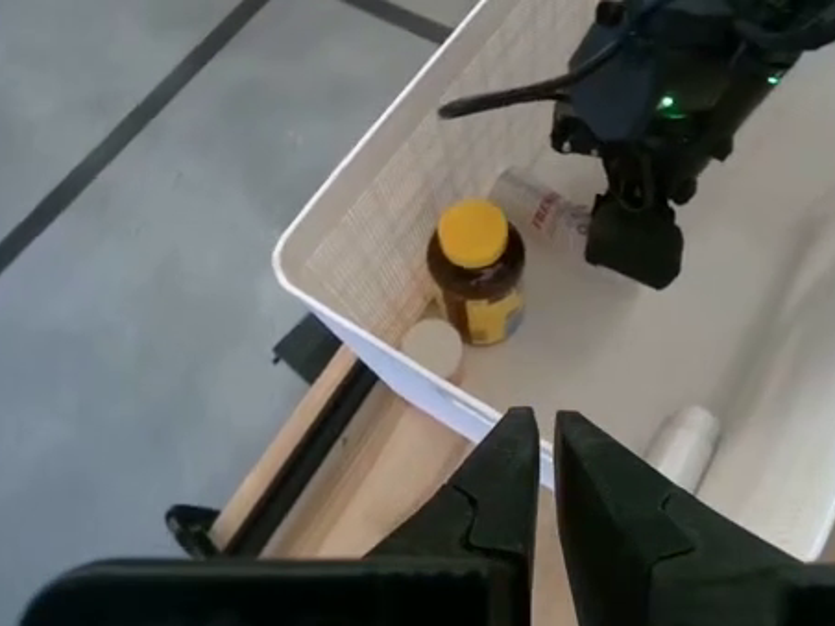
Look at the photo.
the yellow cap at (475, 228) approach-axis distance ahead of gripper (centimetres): 31
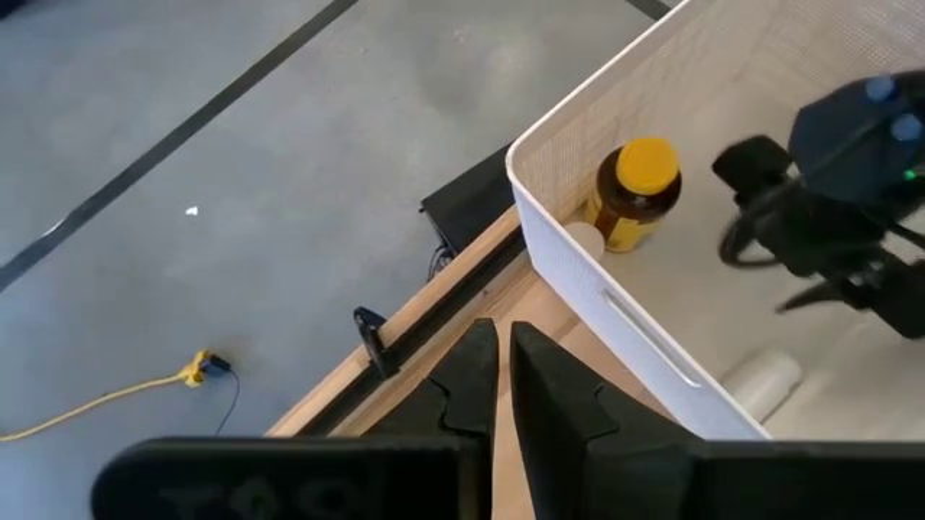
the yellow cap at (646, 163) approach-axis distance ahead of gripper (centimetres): 29
